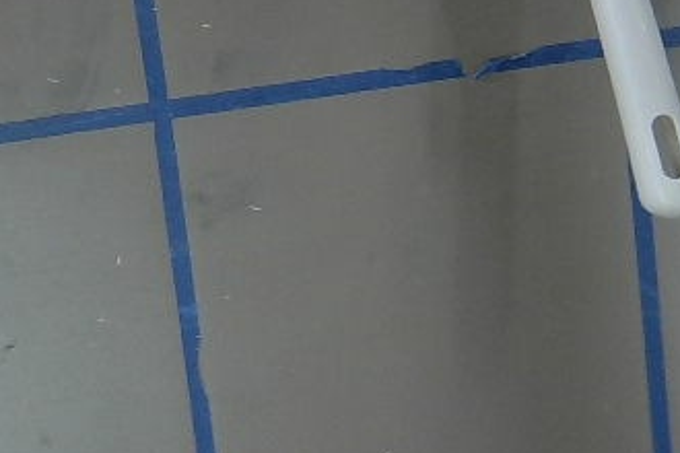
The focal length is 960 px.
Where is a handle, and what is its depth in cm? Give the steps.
Pixel: (662, 157)
Opposite edges: (613, 87), (671, 73)
Apparent size = sqrt((671 - 613)**2 + (87 - 73)**2) = 60 px
Physical size ~ 2.4 cm
Depth = focal length * physical size / apparent size = 960 * 2.4 / 60 = 38.4 cm
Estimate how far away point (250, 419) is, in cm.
49.5
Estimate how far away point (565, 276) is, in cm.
49.2
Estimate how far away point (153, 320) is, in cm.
48.9
